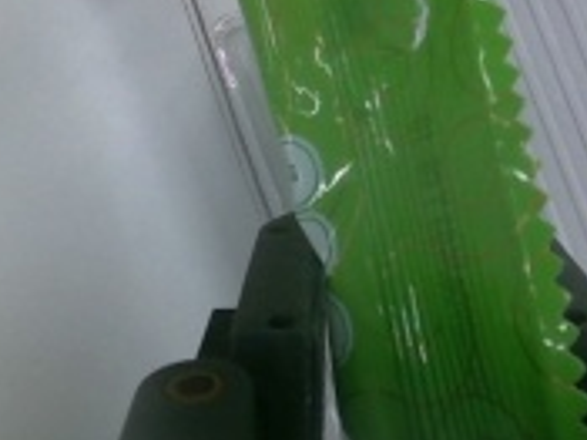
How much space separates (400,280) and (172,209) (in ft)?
0.48

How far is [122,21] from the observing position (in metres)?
0.23

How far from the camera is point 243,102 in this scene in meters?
0.22

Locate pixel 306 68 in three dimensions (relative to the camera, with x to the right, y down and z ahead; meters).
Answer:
(0.002, -0.018, 0.088)

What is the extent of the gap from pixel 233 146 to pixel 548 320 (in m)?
0.16

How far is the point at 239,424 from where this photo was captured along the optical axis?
2.58 inches

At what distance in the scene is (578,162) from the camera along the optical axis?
0.730 feet

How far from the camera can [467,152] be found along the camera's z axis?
77 mm

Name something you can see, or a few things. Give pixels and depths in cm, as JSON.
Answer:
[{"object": "packet", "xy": [414, 159], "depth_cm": 8.2}]

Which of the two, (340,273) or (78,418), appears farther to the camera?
(78,418)

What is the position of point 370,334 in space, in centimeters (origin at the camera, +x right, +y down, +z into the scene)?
(0.9, 1.4, 8.6)

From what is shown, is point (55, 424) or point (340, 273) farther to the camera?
point (55, 424)

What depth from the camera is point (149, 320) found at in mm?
219

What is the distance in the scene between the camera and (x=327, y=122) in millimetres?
88

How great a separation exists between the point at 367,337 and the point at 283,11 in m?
0.04

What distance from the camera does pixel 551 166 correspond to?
0.729 feet

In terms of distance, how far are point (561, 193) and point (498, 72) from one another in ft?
0.52

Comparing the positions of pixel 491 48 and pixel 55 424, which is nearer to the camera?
pixel 491 48
